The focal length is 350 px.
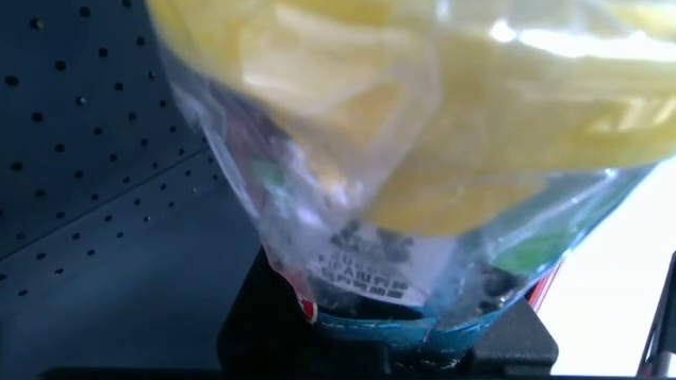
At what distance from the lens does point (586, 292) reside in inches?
17.38

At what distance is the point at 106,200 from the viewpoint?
0.885 ft

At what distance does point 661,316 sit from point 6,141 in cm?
66.7

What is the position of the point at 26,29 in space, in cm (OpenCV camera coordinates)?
(-16.7, -8.6, 18.5)

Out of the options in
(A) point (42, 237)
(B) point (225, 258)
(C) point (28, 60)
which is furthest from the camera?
(B) point (225, 258)

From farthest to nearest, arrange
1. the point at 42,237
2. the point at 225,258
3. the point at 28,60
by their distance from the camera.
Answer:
1. the point at 225,258
2. the point at 42,237
3. the point at 28,60

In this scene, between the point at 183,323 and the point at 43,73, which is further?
the point at 183,323

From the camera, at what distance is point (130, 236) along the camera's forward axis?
303 millimetres

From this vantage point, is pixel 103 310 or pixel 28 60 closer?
pixel 28 60

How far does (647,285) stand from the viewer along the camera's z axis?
466 mm

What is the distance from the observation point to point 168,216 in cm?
32.5

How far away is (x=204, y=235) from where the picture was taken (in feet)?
1.070

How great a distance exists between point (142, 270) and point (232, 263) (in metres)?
0.075

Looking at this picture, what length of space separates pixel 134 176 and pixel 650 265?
652 mm

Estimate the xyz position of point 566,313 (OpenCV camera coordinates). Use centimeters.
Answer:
(28.1, 15.2, 42.1)

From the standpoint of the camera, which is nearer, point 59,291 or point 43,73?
point 43,73

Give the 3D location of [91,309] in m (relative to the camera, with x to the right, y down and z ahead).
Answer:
(-0.196, 0.095, 0.271)

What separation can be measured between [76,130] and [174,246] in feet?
0.420

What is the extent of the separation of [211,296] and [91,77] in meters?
0.182

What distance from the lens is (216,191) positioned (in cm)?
35.7

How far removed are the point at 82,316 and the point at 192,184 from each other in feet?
0.445

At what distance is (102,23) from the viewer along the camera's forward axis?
0.210m

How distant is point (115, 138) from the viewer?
0.820ft
